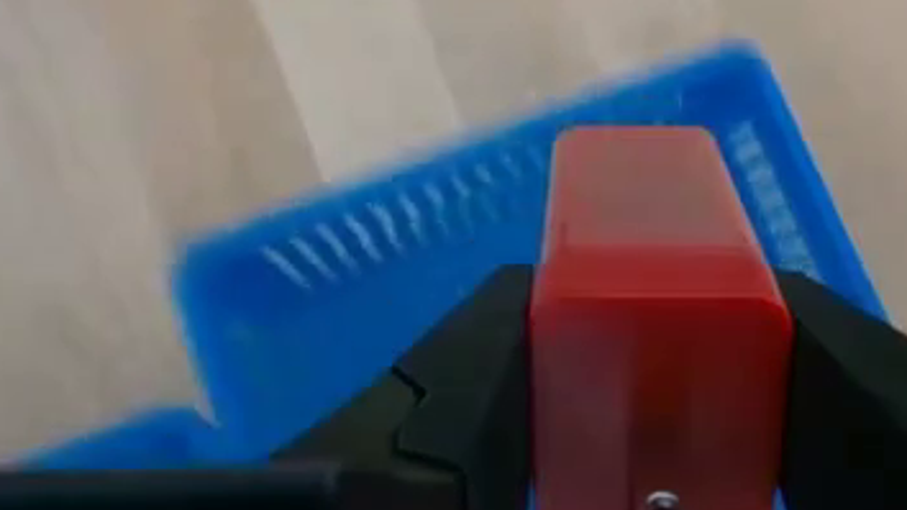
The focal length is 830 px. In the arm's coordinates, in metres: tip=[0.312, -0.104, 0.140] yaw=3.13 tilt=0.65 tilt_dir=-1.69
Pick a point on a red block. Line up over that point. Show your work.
Red block: at (652, 285)
Spot straight below the gripper: (639, 296)
Offset right in the picture ~ -0.003 m
Offset up in the picture ~ -0.002 m
Picture right, in the arm's axes = (cos(yaw), sin(yaw)) = (cos(3.13), sin(3.13)) = (-1.000, 0.012)
Picture up, in the arm's axes = (-sin(yaw), cos(yaw)) = (-0.012, -1.000)
Move = offset right * picture right + offset up * picture up = -0.003 * (-1.000, 0.012) + (-0.002) * (-0.012, -1.000) = (0.003, 0.002) m
Goal = tip + move = (0.312, -0.104) + (0.003, 0.002) = (0.315, -0.102) m
Distance to move = sqrt(0.003**2 + 0.002**2) = 0.004 m
Lined up already (within 0.02 m)? 0.004 < 0.02, so yes
